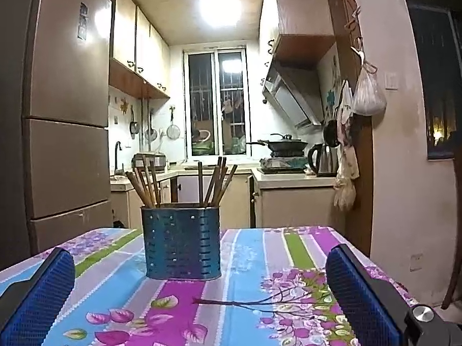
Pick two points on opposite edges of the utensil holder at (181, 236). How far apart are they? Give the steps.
Physical size ≈ 14.2 cm
Edges: (144, 243), (219, 241)
Size in the image = sqrt((219 - 144)^2 + (243 - 241)^2) = 75 px
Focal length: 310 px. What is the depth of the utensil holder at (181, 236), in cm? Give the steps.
Depth = focal length * physical size / size in the image = 310 * 14.2 / 75 = 58.7 cm
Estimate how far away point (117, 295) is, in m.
0.486
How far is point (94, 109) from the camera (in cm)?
135.9
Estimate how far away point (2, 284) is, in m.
0.481
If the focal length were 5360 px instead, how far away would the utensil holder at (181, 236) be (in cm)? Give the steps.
Depth = focal length * physical size / size in the image = 5360 * 14.2 / 75 = 1014.8 cm
